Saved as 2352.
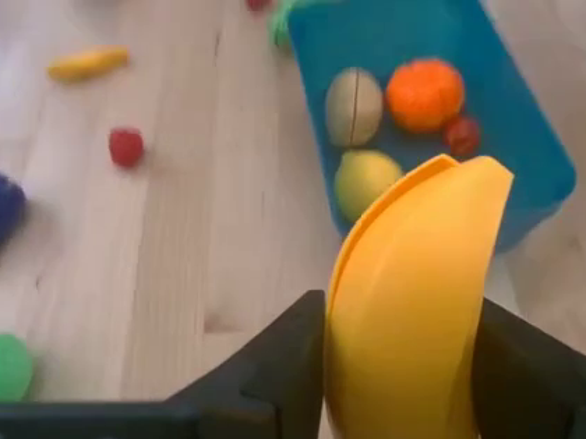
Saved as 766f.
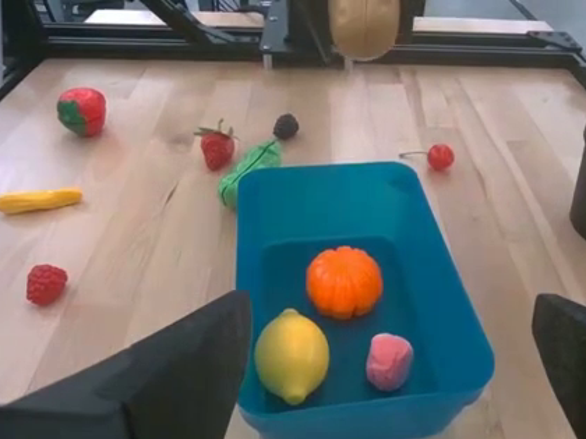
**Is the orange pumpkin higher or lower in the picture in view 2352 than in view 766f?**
Higher.

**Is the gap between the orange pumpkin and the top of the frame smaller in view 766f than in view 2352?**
No.

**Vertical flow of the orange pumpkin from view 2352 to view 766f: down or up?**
Down.

